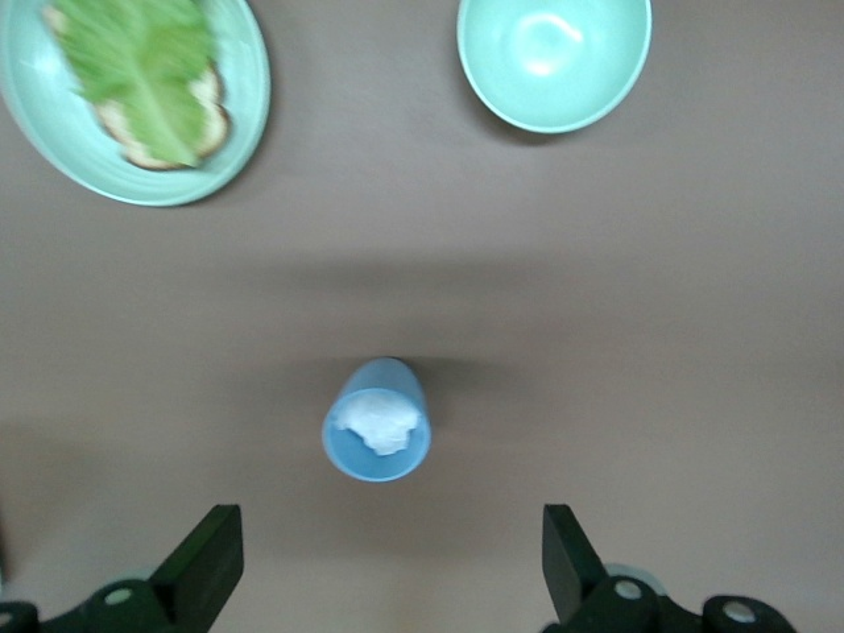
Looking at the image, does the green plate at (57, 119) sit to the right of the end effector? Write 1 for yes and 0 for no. 0
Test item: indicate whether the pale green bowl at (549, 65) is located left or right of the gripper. right
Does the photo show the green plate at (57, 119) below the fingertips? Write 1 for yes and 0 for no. 0
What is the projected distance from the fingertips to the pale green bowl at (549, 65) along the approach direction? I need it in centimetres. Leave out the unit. 25.7
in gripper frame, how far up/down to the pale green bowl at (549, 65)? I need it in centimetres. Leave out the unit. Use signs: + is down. -24.3
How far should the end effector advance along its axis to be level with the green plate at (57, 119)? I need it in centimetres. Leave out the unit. 25.6
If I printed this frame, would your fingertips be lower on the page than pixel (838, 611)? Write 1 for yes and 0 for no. 0
